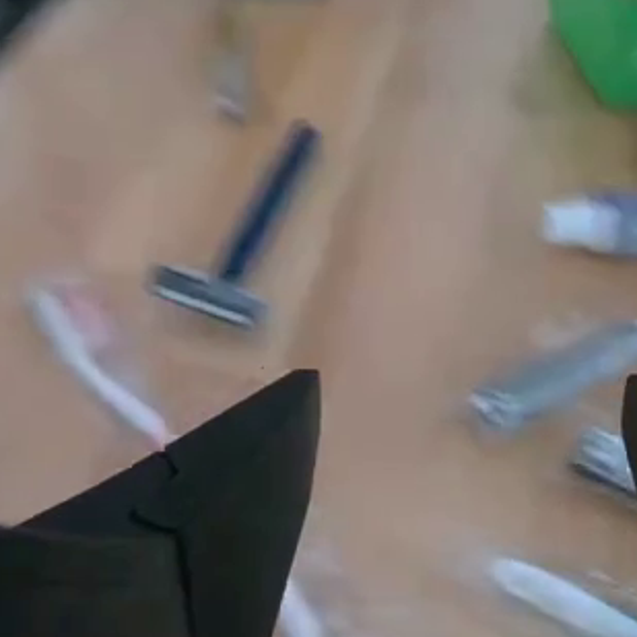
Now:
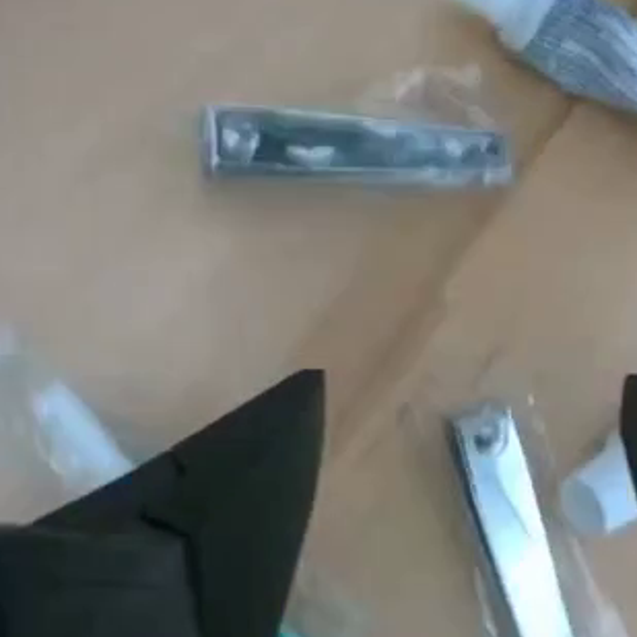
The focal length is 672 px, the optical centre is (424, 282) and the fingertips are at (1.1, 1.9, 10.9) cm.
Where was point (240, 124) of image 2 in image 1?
[493, 394]
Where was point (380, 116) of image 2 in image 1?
[553, 344]
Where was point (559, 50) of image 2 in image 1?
[633, 237]
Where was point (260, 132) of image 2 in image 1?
[506, 392]
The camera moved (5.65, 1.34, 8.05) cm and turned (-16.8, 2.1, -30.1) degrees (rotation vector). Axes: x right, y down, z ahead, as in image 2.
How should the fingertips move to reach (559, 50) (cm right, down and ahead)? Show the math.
In image 1: (633, 237)
Lens distortion: small
Without the rotation = (633, 237) rotated by (16.8, -2.1, 30.1) degrees = (661, 152)
Shift in x = 661 − 559 = 102 px
Pixels from centre = 661 − 424 = 237 px
Depth = (focal length × move right − pixels from centre × move ahead) ÷ shift = (672 × 5.65 − 237 × 8.05) ÷ 102 = (3796.8 − 1907.85) ÷ 102 = 1888.95 ÷ 102 = 18.5 cm
Right of the camera = (x − centre x) × depth ÷ focal length = (559 − 424) × 18.5 ÷ 672 = 3.7 cm
Down from the camera = (y − centre y) × depth ÷ focal length = (50 − 282) × 18.5 ÷ 672 = -6.4 cm
Offset = (right, down, depth) − fingertips = (3.7, -6.4, 18.5) − (1.1, 1.9, 10.9) = (2.6, -8.3, 7.6) cm
Would the fingertips close on that exact spot? no
